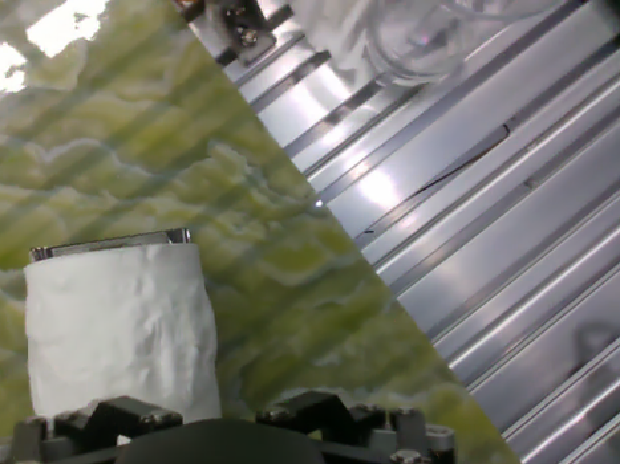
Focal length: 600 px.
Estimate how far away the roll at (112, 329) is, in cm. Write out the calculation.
Actual span ≈ 9.6 cm
Edge pixels: (27, 335), (214, 322)
Span in the image = sqrt((214 - 27)^2 + (335 - 322)^2) = 187 px
Distance = focal length * actual span / span in the image = 600 * 9.6 / 187 = 30.8 cm
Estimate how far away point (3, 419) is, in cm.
39.6
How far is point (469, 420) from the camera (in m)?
0.402
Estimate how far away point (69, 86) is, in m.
0.412
